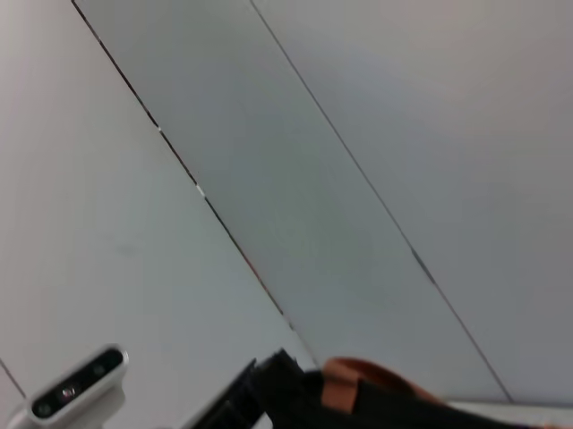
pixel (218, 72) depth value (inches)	30
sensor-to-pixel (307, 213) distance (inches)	31
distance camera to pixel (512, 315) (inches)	24
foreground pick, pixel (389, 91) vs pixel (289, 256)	pixel (389, 91)
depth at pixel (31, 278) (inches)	34
